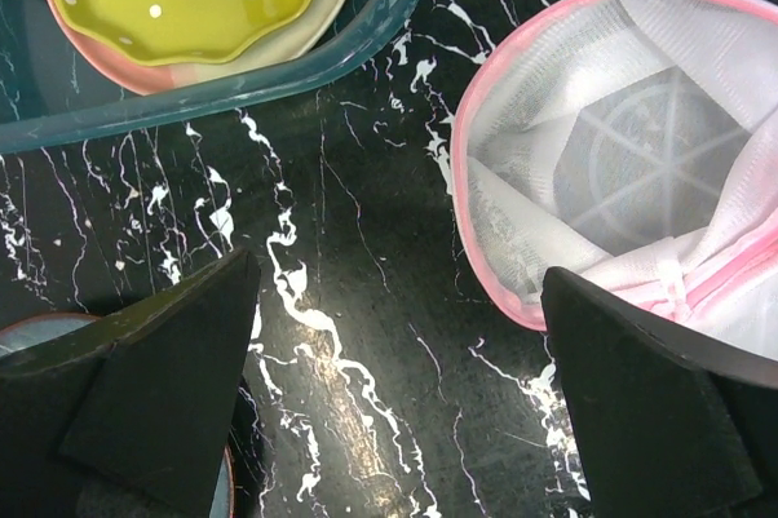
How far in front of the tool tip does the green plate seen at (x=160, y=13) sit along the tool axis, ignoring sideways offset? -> 20.6 centimetres
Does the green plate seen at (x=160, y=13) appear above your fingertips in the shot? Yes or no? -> yes
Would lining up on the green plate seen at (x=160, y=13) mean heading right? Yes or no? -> no
